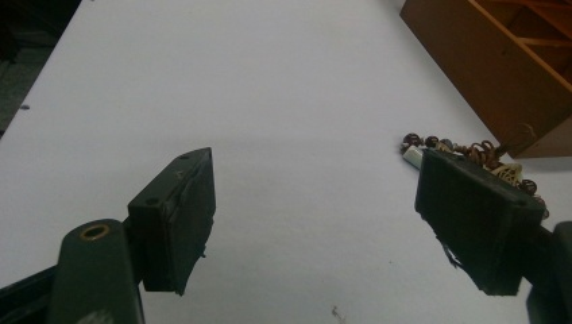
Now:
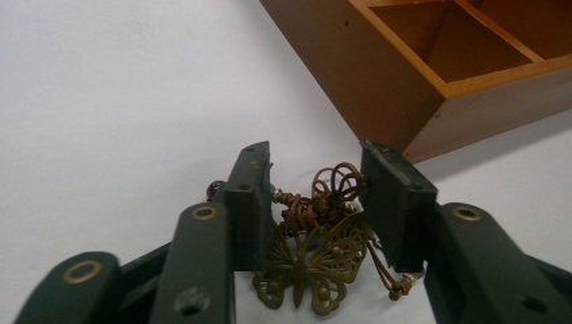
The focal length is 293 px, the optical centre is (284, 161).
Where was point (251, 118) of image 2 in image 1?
[418, 105]
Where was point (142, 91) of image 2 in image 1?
[346, 74]
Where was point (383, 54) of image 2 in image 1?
[534, 74]
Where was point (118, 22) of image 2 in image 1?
[320, 28]
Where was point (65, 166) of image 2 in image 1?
[314, 107]
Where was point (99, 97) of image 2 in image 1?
[322, 73]
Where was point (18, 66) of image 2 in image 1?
[271, 46]
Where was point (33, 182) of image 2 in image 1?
[299, 112]
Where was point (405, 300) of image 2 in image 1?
hidden
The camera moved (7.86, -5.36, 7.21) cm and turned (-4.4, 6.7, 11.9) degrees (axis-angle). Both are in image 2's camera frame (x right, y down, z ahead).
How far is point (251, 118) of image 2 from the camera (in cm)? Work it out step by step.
Same point in image 1: (418, 105)
Lens distortion: small
Without the rotation = (418, 105) rotated by (4.4, -6.7, -11.9) degrees = (365, 62)
Disparity in x = 365 - 251 = 114 px
Pixels from centre = 365 - 284 = 81 px
Depth = (focal length * move right - pixels from centre * move ahead) / disparity = (293 * 7.86 - 81 * 7.21) / 114 = (2302.98 - 584.01) / 114 = 1718.97 / 114 = 15.1 cm
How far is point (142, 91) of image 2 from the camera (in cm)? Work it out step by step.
Same point in image 1: (346, 74)
Lens distortion: small
Without the rotation = (346, 74) rotated by (4.4, -6.7, -11.9) degrees = (291, 43)
Disparity in x = 291 - 142 = 149 px
Pixels from centre = 291 - 284 = 7 px
Depth = (focal length * move right - pixels from centre * move ahead) / disparity = (293 * 7.86 - 7 * 7.21) / 149 = (2302.98 - 50.47) / 149 = 2252.51 / 149 = 15.1 cm
